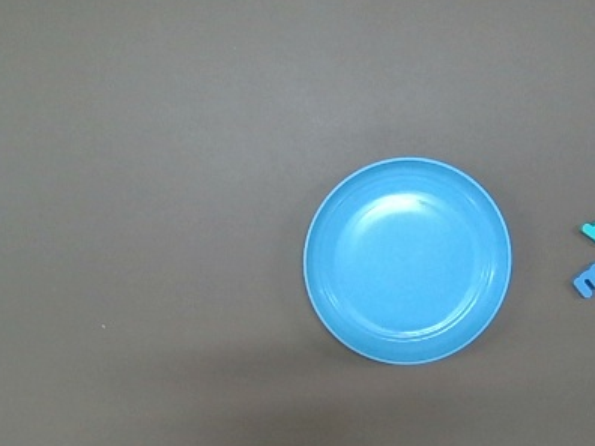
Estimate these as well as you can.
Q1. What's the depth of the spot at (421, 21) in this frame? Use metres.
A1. 0.566m

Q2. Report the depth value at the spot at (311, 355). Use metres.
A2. 0.575m

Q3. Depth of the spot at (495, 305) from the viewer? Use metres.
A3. 0.544m

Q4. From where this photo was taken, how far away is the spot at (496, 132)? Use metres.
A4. 0.566m

